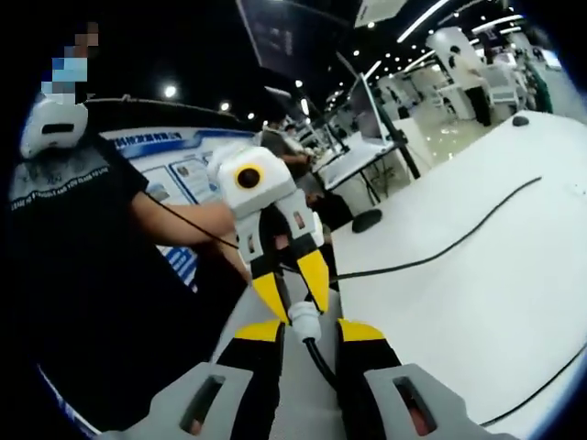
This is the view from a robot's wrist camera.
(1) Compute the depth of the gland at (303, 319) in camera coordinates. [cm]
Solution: 12.2
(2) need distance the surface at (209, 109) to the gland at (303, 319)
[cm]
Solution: 328.1
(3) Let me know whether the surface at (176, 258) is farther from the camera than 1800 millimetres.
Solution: No
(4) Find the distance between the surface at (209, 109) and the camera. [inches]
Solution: 93.3
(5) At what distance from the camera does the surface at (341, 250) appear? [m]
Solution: 0.522
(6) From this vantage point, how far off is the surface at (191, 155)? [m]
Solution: 1.911
